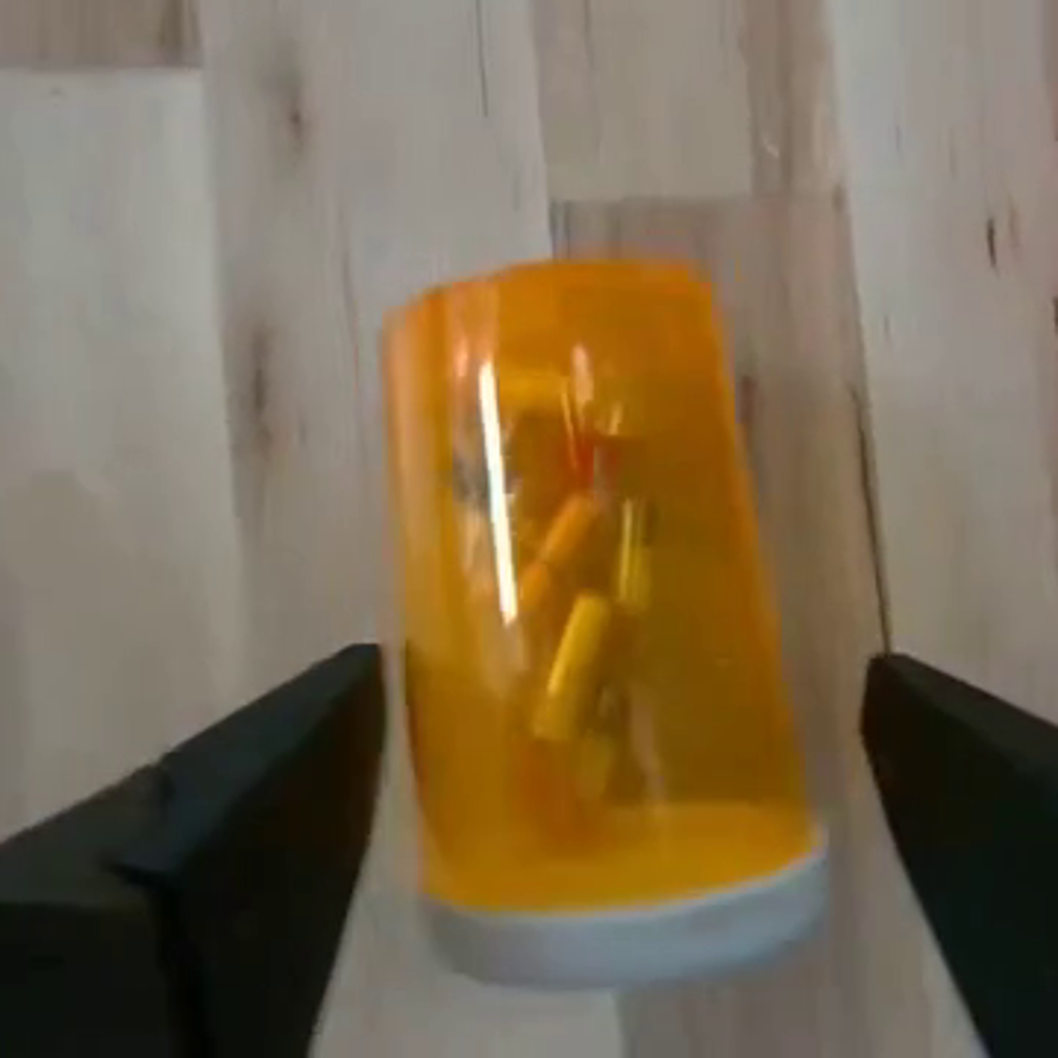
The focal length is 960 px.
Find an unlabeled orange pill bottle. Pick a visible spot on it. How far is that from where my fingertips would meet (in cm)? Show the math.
Where the fingertips would meet: pixel (641, 703), depth ≈ 11.0 cm
Unlabeled orange pill bottle: pixel (621, 833), depth ≈ 9.2 cm
Forward = object depth − fingertip depth = 9.2 − 11.0 = -1.8 cm
Right of the fingertips ≈ -0.4 cm
Down from the fingertips ≈ 0.9 cm
Distance = √(forward² + right² + down²) = √((-1.8)² + (-0.4)² + 0.9²) = 2.1 cm
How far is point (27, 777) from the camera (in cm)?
11.4
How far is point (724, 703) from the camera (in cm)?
9.7
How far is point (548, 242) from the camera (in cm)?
12.8
